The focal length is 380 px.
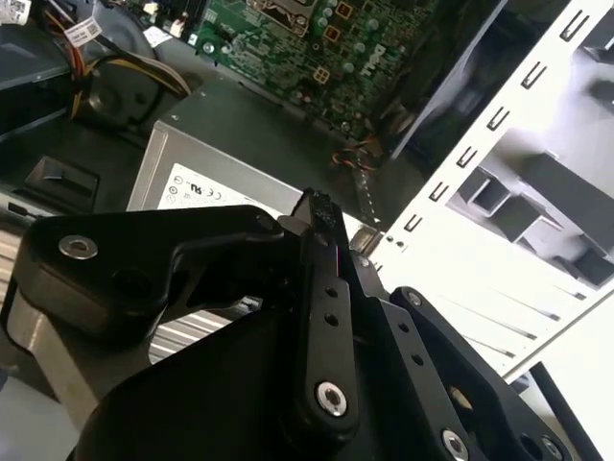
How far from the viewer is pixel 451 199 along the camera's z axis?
38.8 centimetres

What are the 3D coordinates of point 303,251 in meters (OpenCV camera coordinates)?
(-0.001, 0.006, 0.109)

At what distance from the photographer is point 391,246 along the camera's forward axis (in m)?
0.218

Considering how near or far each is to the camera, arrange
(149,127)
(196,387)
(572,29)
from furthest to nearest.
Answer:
(149,127) → (572,29) → (196,387)

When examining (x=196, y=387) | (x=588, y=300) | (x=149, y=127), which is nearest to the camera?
(x=196, y=387)

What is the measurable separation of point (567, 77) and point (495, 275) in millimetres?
221

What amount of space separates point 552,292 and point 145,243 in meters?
0.509

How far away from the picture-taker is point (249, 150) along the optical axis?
0.746 feet

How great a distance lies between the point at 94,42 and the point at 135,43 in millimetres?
32

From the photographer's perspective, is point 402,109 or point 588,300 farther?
point 588,300

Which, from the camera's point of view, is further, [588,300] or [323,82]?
[588,300]

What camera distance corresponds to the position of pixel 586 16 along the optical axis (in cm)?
15.7

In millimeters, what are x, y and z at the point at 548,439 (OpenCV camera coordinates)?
(51, 44, 80)

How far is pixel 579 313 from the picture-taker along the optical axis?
477 millimetres

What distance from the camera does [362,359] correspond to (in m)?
0.086

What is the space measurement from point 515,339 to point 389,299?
484 mm

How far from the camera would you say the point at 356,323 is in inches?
3.92

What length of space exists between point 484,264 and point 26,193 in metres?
0.432

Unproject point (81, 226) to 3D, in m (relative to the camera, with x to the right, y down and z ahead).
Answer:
(-0.046, -0.001, 0.077)

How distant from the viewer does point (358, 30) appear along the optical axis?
30.1cm

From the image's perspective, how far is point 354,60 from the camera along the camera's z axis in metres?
0.313

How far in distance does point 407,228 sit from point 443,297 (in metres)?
0.287

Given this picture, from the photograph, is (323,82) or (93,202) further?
(323,82)
